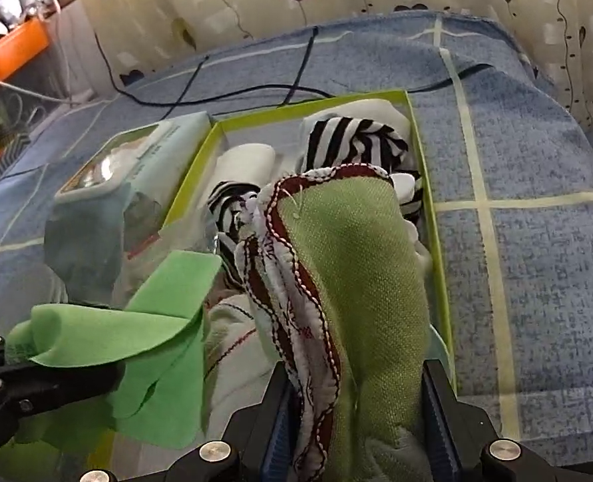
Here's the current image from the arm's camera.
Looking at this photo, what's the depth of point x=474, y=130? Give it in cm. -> 27.5
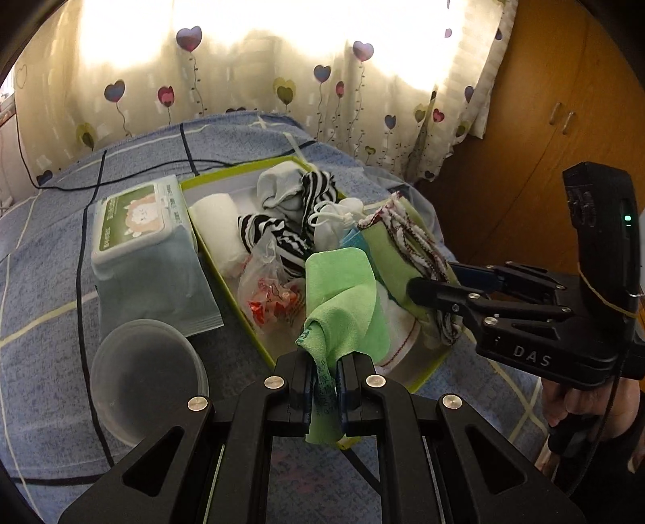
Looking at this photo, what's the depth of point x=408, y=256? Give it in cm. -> 15.5
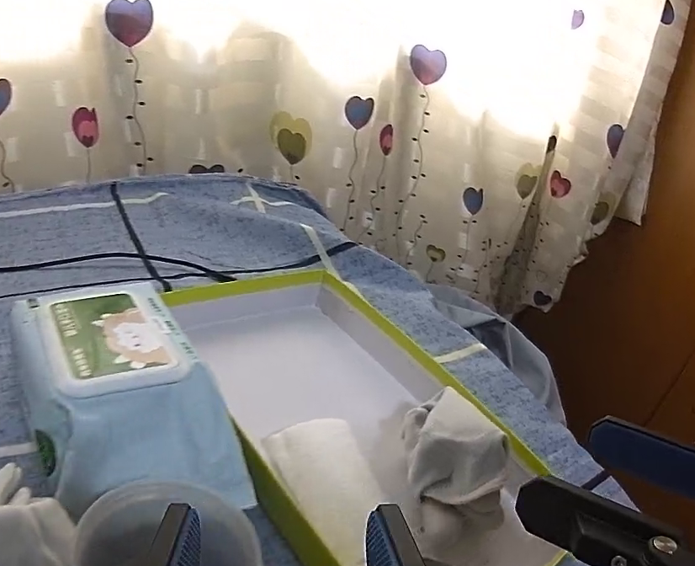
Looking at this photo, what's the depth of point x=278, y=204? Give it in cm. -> 60.1
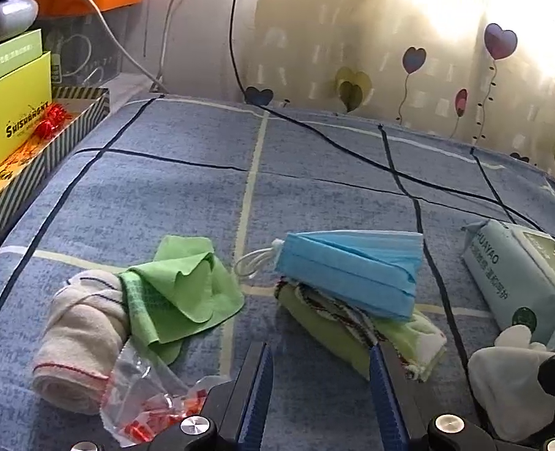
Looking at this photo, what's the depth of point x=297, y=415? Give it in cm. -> 19.2
